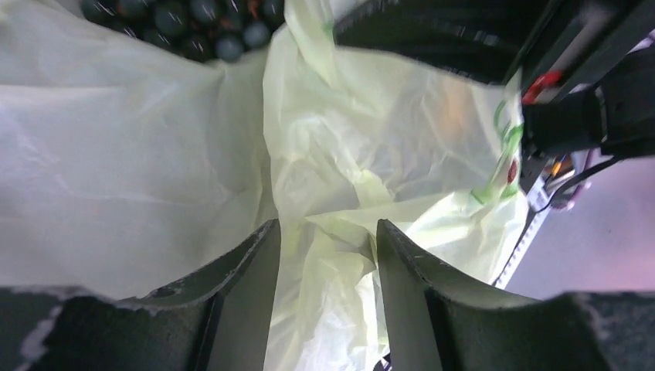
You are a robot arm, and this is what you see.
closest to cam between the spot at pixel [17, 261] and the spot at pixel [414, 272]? spot at pixel [414, 272]
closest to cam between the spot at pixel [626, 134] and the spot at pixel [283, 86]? spot at pixel [283, 86]
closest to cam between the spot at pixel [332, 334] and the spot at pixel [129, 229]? spot at pixel [332, 334]
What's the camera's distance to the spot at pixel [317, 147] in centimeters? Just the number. 17.8
